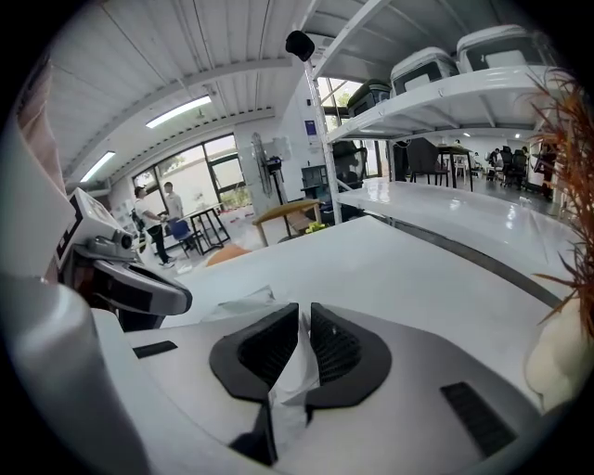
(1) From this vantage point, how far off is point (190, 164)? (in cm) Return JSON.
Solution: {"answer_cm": 298}
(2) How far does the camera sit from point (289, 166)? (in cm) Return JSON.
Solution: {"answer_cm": 348}
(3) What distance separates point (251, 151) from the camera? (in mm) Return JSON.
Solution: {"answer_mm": 3082}
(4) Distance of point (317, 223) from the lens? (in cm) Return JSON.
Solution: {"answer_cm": 74}
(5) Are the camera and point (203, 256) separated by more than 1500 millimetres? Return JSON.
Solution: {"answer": true}
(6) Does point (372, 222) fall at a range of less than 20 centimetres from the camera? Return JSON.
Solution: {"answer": false}
